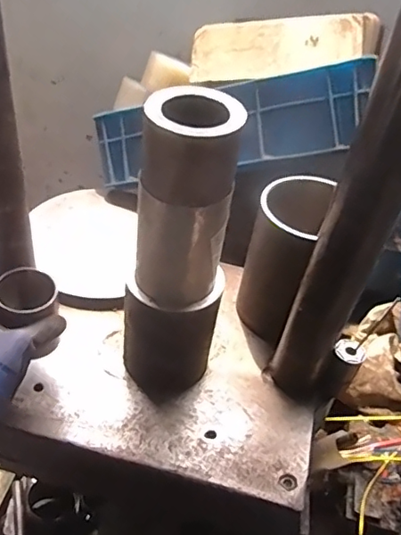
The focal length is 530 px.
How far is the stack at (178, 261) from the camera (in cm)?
58.2
